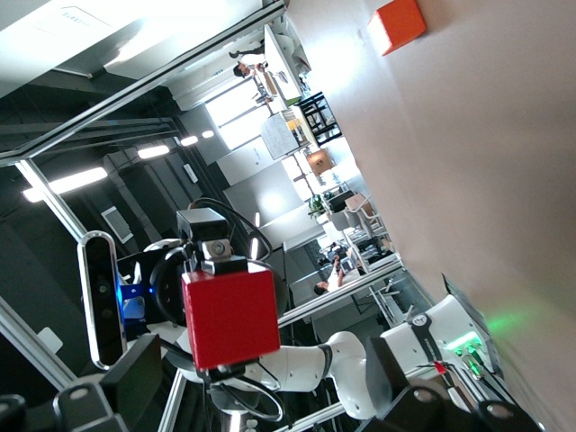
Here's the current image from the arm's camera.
Fingertips to the red block, what's the distance?
Answer:
The red block is 3.4 inches away.
